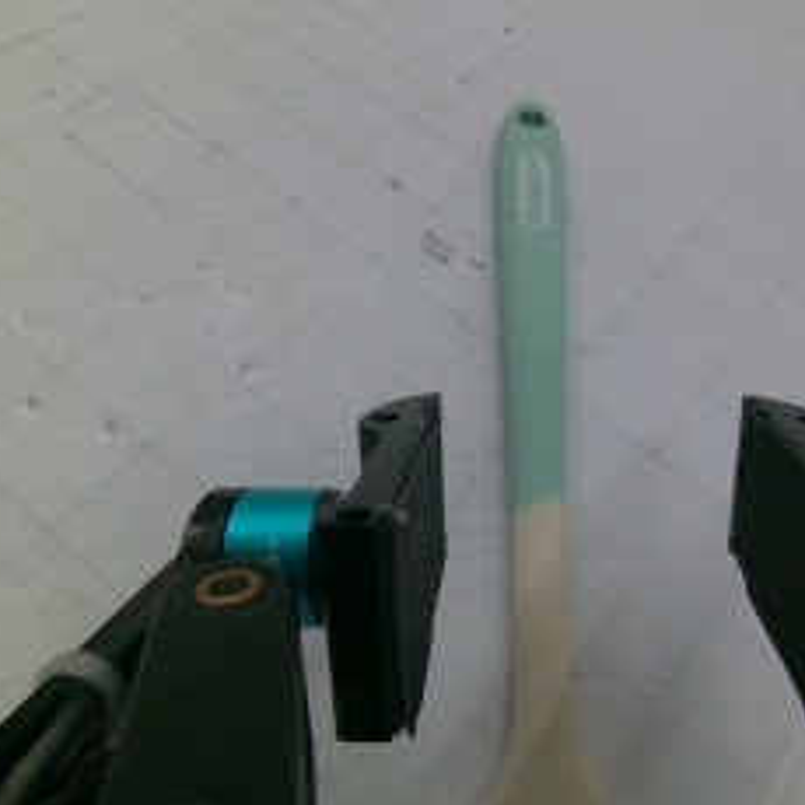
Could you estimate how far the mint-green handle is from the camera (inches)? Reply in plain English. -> The mint-green handle appears at a camera distance of 7.1 inches.
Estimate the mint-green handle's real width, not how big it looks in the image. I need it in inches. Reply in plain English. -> Side to side, the width of the mint-green handle is about 0.5 inches.
